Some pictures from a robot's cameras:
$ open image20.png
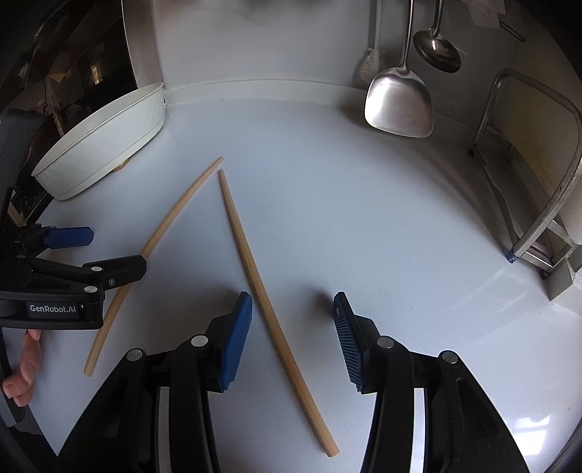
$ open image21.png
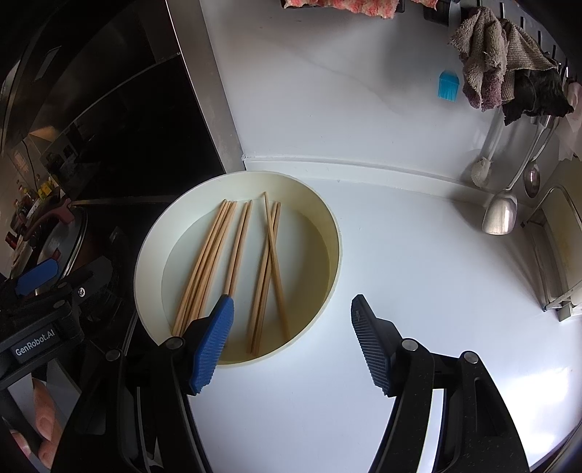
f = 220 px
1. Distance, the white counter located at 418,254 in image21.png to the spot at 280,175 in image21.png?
~247 mm.
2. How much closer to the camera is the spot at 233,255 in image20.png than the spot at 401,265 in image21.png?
160 mm.
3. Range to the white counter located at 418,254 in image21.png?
~313 mm.
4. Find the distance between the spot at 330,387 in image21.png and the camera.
~233 mm.
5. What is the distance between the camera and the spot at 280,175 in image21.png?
~319 mm.
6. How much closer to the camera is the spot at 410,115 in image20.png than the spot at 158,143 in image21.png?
98 mm.
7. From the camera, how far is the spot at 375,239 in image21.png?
~337 mm.
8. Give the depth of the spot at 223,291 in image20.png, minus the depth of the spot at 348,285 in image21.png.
-169 mm.
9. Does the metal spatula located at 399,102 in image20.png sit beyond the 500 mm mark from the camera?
No.
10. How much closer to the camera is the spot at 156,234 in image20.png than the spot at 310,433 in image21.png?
43 mm.
